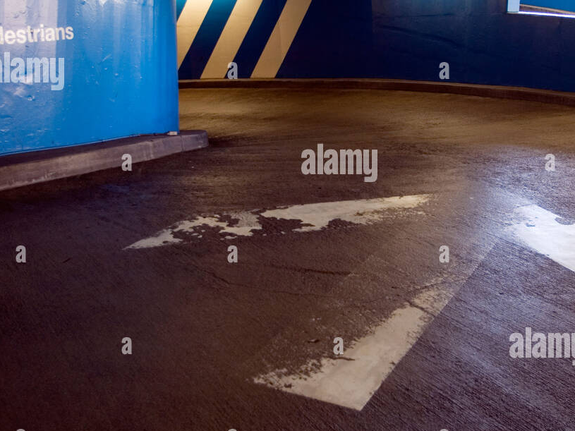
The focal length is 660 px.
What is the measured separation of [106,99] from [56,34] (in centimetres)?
91

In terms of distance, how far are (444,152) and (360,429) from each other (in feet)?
19.3

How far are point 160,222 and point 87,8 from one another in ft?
10.4

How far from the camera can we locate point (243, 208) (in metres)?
5.77

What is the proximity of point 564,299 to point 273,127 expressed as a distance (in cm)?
743

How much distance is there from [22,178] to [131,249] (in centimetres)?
246

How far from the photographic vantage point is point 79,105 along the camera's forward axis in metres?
7.42

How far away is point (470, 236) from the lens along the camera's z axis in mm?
4794

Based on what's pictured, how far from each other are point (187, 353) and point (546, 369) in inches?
66.5

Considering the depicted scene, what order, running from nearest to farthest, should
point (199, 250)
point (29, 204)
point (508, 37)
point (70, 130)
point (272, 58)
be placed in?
point (199, 250), point (29, 204), point (70, 130), point (508, 37), point (272, 58)

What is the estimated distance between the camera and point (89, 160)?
23.8 ft

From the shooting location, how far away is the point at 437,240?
4737 millimetres

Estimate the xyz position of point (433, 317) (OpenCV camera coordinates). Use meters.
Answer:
(0.79, 0.55, 3.53)

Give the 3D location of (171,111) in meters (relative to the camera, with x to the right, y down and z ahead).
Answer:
(-1.51, -1.36, 8.73)

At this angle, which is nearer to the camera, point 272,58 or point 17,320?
point 17,320

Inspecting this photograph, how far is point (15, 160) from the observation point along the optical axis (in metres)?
6.71

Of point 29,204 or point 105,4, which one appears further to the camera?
point 105,4

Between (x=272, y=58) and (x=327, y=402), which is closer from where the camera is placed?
(x=327, y=402)

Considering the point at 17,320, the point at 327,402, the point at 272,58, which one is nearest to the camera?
the point at 327,402

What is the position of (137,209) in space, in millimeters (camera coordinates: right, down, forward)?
(-1289, -58, 5832)

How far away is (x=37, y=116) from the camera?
23.2 ft

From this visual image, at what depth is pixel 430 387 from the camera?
285 cm

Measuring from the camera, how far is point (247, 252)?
4.66 meters
